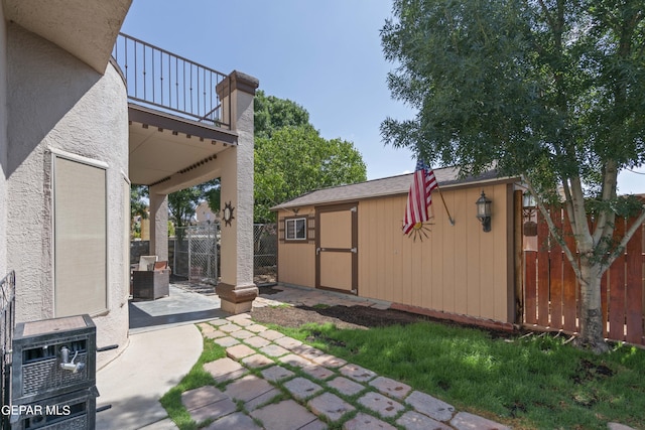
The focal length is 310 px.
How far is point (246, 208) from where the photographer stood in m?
5.42

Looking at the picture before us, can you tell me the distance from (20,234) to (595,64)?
569 cm

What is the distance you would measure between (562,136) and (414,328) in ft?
9.97

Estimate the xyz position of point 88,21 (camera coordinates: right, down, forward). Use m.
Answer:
(-1.88, -1.55, 2.48)

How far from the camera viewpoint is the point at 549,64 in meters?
3.46

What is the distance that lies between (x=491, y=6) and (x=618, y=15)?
1.19 meters

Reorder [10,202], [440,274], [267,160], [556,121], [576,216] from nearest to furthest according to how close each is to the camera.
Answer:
[10,202] < [556,121] < [576,216] < [440,274] < [267,160]

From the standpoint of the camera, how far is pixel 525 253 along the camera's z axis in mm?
4746

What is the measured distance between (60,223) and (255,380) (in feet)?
7.64

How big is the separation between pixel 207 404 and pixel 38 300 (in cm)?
169

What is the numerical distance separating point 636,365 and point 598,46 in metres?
3.43

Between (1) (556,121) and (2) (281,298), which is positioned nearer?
(1) (556,121)

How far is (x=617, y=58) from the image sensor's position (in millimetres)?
2977

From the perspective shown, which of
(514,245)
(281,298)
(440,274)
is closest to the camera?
(514,245)

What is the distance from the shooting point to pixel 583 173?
357 centimetres

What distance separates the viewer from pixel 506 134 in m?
3.46

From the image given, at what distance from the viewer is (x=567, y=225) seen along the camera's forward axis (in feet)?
14.4

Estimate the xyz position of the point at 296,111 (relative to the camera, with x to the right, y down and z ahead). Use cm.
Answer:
(-168, -677, 2014)

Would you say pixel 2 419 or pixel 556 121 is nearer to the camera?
pixel 2 419

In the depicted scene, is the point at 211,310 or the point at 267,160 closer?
the point at 211,310

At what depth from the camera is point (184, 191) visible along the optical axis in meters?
13.8

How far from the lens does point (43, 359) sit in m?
1.42

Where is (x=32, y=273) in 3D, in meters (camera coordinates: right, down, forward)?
(-2.44, 0.49, 2.61)
